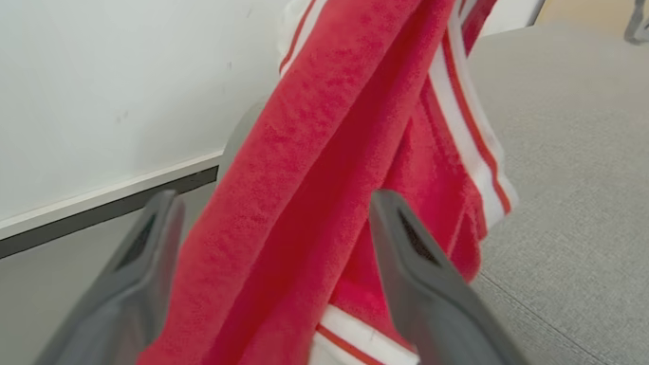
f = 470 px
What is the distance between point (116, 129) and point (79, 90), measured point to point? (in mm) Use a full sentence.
The Euclidean distance from point (116, 129) to point (79, 90) measures 98mm.
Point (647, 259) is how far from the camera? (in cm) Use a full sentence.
From the viewpoint of this photo, point (647, 259) is 46.1cm away.
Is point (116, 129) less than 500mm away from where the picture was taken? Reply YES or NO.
NO
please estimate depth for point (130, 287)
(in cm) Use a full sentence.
The z-distance from the camera to point (130, 287) is 7.7cm.
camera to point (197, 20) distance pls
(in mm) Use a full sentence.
From where the picture was taken, point (197, 20) is about 717mm away.
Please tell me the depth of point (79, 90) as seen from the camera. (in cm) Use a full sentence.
From where the picture was taken, point (79, 90) is about 63.1cm away.
